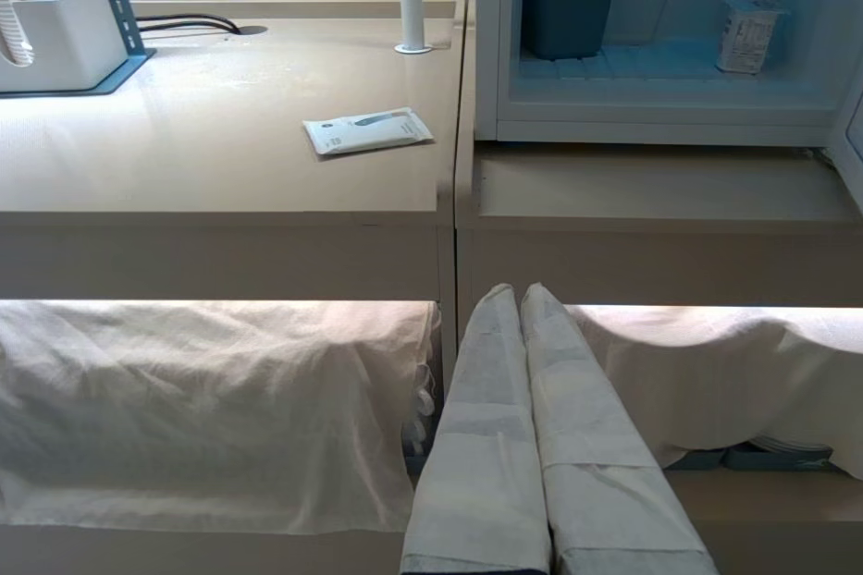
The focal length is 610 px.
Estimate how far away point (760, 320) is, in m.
0.785
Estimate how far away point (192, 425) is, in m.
0.846
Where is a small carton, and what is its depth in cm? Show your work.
Location: (746, 38)
Edges: (723, 33), (770, 42)
Span in the image = sqrt((770 - 723)**2 + (42 - 33)**2) = 48 px
Real span ~ 4.7 cm
Depth = focal length * real span / span in the image = 610 * 4.7 / 48 = 59.7 cm
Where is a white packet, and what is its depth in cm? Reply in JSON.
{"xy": [366, 130], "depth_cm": 63.6}
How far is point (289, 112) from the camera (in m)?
0.698
